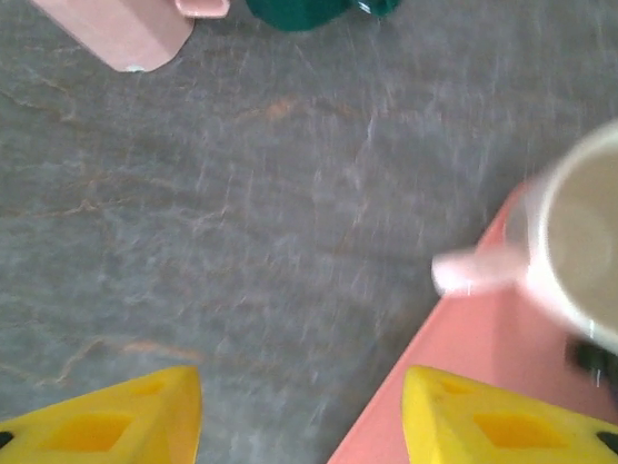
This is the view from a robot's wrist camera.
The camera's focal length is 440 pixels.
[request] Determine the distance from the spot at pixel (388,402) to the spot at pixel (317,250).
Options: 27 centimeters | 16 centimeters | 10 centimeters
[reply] 10 centimeters
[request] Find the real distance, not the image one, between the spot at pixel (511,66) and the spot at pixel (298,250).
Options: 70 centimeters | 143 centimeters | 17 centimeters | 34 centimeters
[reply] 17 centimeters
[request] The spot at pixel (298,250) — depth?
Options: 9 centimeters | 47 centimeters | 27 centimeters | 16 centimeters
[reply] 27 centimeters
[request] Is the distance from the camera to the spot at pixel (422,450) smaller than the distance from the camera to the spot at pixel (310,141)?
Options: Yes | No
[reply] Yes
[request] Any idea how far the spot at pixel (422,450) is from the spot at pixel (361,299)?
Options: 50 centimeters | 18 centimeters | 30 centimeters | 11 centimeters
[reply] 18 centimeters
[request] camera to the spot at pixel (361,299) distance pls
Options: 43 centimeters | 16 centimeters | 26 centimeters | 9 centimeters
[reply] 26 centimeters
